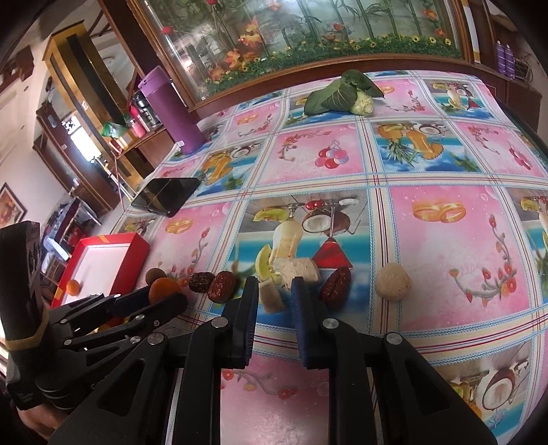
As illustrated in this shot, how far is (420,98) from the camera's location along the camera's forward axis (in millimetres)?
247

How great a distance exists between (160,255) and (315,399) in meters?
0.225

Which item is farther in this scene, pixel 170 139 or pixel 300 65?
pixel 170 139

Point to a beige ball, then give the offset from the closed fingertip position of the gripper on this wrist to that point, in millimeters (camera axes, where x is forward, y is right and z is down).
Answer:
(393, 282), offset (-22, 71, -4)

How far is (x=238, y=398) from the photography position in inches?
4.14

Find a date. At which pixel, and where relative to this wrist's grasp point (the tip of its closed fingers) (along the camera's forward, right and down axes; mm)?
(336, 282), offset (-6, 39, -3)

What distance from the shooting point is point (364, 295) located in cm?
12.3

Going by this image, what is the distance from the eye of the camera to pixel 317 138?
0.263 m

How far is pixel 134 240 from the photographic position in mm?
223

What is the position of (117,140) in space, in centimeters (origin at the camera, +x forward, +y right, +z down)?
(139.9, -140.6, -80.3)

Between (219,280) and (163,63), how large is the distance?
1.530 m

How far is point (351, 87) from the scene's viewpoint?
245mm

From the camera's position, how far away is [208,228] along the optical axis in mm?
226

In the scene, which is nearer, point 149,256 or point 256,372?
point 256,372

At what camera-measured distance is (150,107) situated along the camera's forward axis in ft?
4.272

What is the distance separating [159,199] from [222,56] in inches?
45.41

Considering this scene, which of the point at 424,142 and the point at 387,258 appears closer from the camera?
the point at 387,258

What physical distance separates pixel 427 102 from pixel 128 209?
59.7cm

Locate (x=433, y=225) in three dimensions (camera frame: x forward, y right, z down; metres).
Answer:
(0.130, 0.126, -0.002)
